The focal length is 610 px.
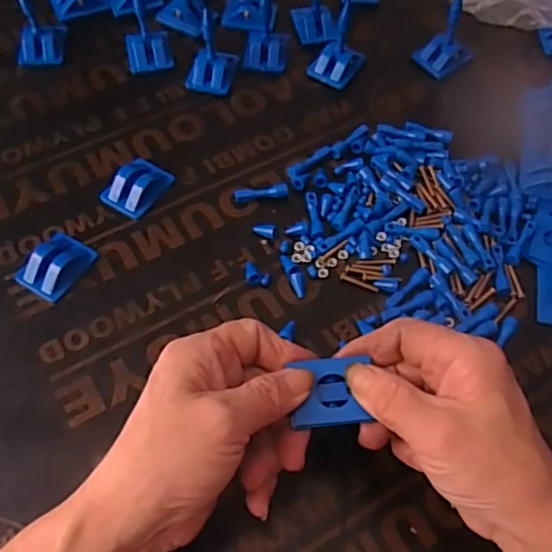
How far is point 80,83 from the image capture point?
1.663 feet

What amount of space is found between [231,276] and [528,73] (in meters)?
0.314

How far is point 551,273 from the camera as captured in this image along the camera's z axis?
1.340 feet

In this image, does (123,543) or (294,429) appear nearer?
(123,543)

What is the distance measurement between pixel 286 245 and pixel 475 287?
0.130 m

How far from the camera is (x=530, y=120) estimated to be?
1.589ft

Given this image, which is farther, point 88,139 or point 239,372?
point 88,139

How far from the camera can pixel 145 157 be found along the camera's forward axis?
464mm

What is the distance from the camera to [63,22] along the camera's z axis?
0.539m

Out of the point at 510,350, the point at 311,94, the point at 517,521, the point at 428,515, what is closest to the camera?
the point at 517,521

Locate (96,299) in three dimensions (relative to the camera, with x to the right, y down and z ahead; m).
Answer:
(-0.116, 0.016, 0.403)

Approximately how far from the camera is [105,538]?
0.823 ft

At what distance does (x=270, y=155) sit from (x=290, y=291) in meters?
0.118

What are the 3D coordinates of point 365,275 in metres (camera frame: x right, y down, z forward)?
(0.061, 0.000, 0.408)

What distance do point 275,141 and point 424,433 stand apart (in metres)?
0.277

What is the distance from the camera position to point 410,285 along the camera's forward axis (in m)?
0.400

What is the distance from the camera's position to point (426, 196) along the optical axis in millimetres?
438

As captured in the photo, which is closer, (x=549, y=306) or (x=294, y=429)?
(x=294, y=429)

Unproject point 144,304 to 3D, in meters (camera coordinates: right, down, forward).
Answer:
(-0.085, 0.019, 0.401)

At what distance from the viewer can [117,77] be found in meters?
0.510

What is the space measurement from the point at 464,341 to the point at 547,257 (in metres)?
0.170

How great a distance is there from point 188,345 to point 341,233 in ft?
0.564

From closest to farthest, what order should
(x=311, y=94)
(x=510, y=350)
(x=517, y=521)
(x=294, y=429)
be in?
(x=517, y=521), (x=294, y=429), (x=510, y=350), (x=311, y=94)
